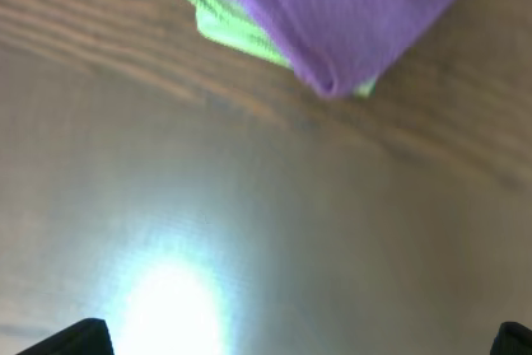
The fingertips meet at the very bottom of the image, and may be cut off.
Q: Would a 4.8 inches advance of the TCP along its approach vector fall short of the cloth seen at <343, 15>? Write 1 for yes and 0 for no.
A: 1
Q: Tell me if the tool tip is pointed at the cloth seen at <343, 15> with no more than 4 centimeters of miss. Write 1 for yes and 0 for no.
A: 0
